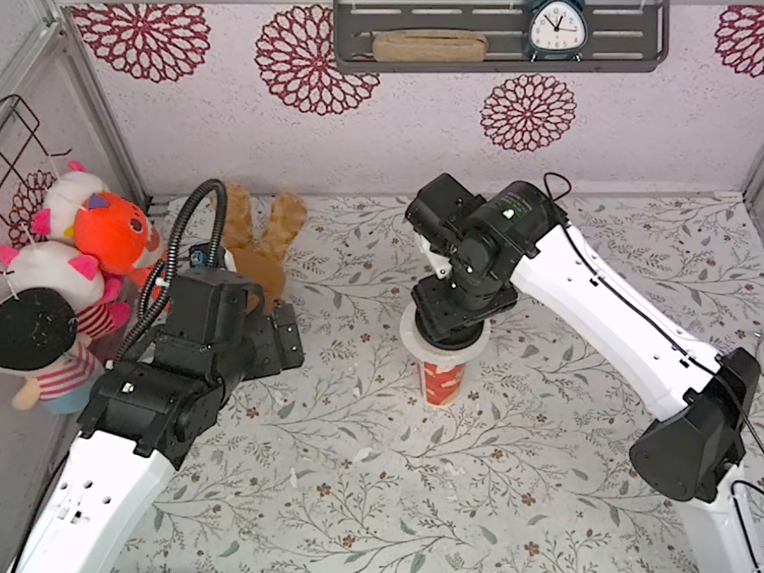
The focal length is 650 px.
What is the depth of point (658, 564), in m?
0.824
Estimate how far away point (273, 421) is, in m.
0.950
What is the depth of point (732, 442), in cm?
57.0
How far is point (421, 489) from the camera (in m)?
0.887
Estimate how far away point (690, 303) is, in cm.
109.0
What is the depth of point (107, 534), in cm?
44.2
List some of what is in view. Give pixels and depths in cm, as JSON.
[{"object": "red white paper cup", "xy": [442, 386], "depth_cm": 89.9}, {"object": "orange red plush toy", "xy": [100, 224], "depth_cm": 88.4}, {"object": "teal alarm clock", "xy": [556, 25], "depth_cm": 91.5}, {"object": "brown teddy bear", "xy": [261, 249], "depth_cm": 105.4}, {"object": "pink white pig plush", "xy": [94, 296], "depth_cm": 88.7}]
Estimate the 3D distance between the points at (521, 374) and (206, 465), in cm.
48.0
